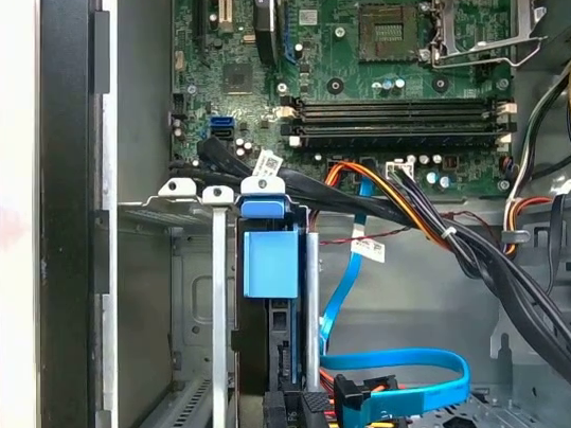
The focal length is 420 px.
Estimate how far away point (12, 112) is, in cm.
33.8
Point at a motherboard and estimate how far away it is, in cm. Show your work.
Location: (319, 77)
Edge pixels: (173, 93), (512, 93)
Apparent size = 512 − 173 = 339 px
Physical size ≈ 24.2 cm
Depth = focal length × physical size ÷ apparent size = 420 × 24.2 ÷ 339 = 30.0 cm
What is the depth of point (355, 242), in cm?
25.6
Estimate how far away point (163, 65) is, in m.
0.287
